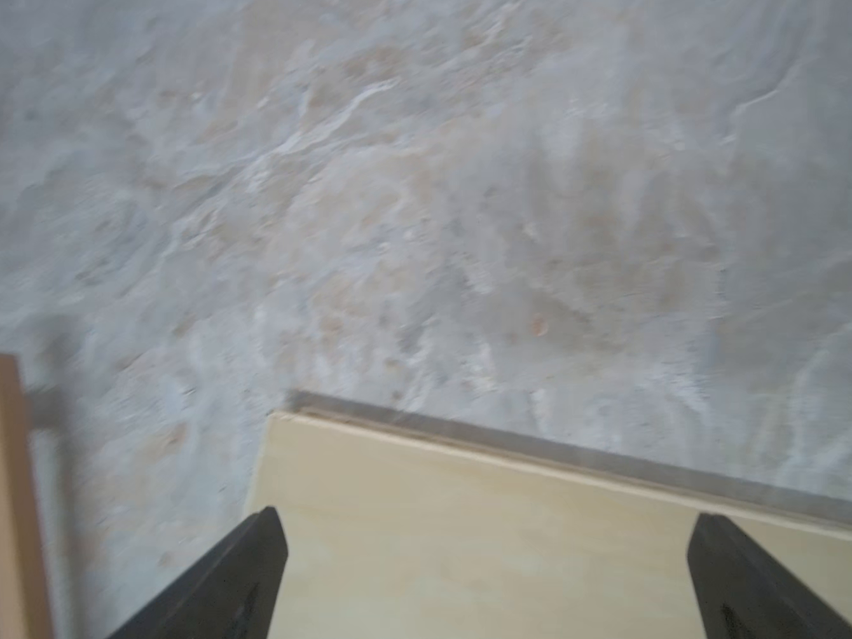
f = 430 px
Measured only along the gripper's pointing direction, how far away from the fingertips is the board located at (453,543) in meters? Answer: 0.079
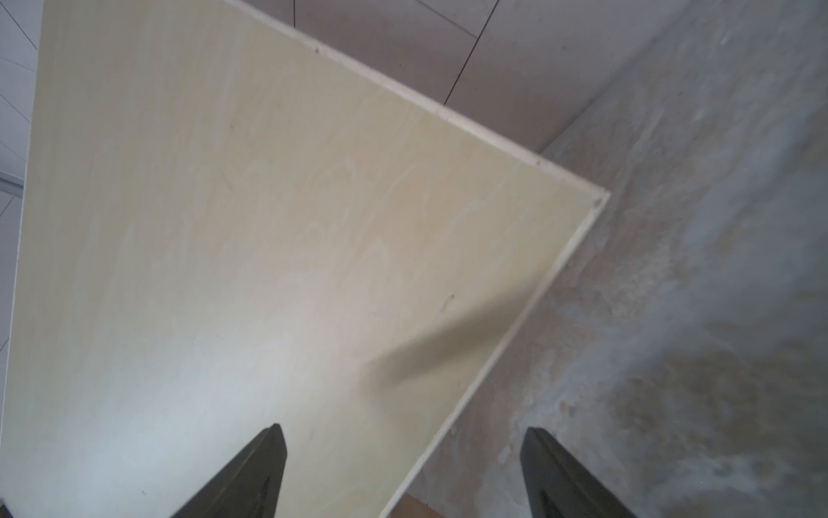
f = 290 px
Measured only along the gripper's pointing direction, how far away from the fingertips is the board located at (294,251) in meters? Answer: 0.062
